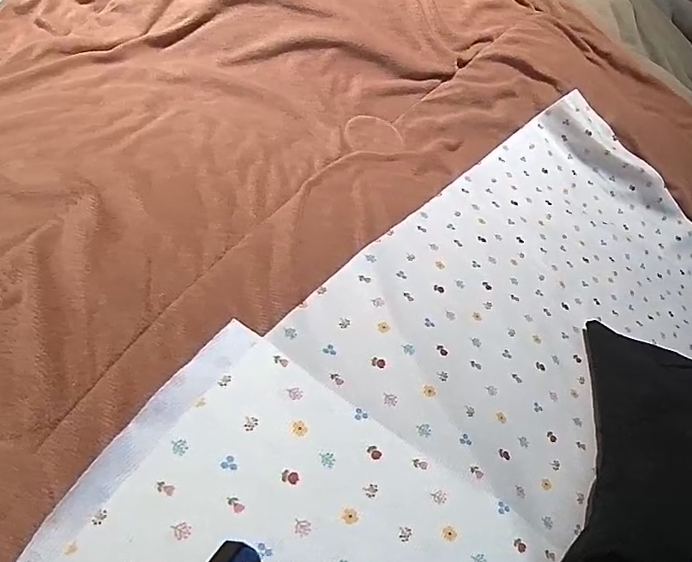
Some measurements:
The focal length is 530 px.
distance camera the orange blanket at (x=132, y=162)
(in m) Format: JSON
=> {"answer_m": 0.332}
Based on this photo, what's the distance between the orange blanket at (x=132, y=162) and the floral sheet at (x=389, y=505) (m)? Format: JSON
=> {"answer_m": 0.270}
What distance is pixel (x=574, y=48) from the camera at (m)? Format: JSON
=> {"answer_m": 0.591}
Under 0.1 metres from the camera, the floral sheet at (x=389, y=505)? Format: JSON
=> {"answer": false}
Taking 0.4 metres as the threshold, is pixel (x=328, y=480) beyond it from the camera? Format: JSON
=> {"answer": false}
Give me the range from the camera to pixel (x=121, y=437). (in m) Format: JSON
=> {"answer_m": 0.206}
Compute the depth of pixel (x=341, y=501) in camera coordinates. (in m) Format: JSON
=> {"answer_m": 0.220}
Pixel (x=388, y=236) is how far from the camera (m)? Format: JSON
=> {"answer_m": 0.367}
